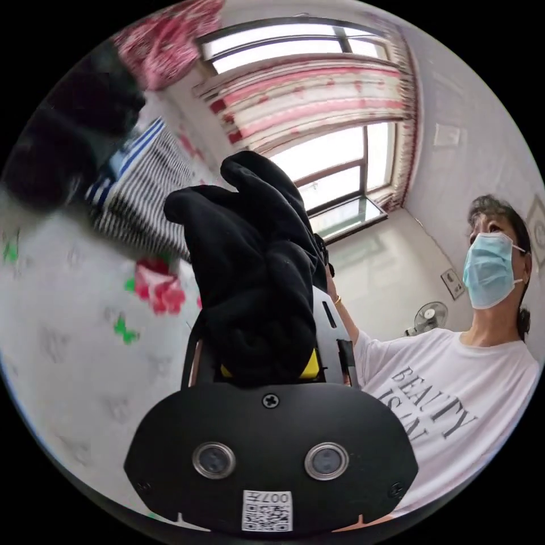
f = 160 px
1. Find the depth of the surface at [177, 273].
Around 0.39m.
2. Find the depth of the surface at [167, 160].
Around 0.39m.
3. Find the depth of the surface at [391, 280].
Around 1.85m.
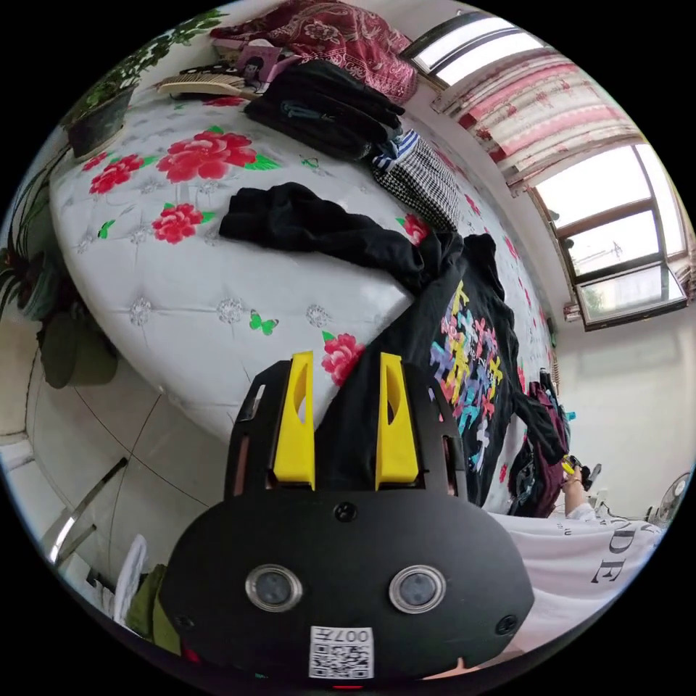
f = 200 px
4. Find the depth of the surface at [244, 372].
Around 0.21m.
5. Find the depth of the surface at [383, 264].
Around 0.33m.
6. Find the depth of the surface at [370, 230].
Around 0.29m.
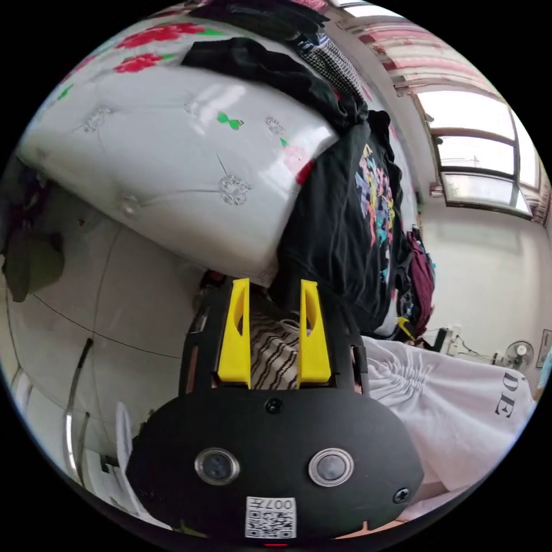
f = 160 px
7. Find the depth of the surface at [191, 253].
Around 0.18m.
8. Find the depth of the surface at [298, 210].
Around 0.20m.
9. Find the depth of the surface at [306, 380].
Around 0.06m.
